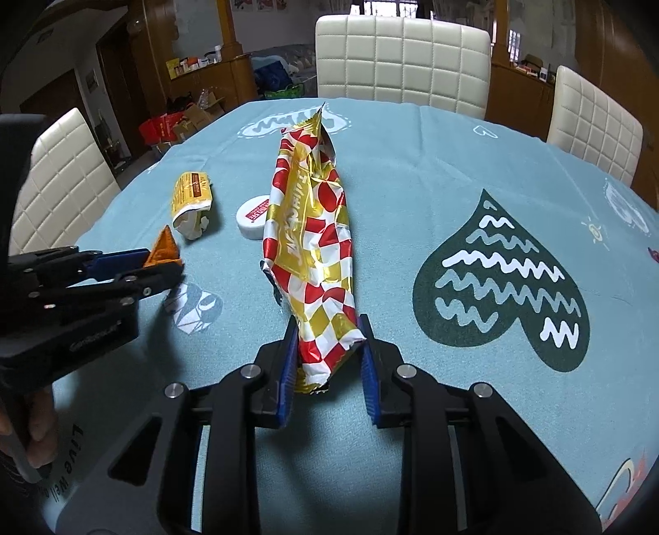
* **Euclidean distance the spot at x=169, y=195 to the counter at pixel x=411, y=172 (inches):** 10.1
* **the counter at pixel x=411, y=172 depth (from camera) (inches):** 8.7
* **proximity winner the spot at x=399, y=377 vs the spot at x=169, y=195:** spot at x=399, y=377
* **the spot at x=358, y=103 distance from viewpoint (inches):** 15.1
* **measured distance the spot at x=358, y=103 to the spot at x=280, y=70 (inches):** 93.4
* **the spot at x=262, y=122 range from camera (inches):** 13.5
* **the spot at x=280, y=70 range from camera (inches):** 78.0
* **d(the spot at x=262, y=122, the spot at x=332, y=196) (inches):** 11.0
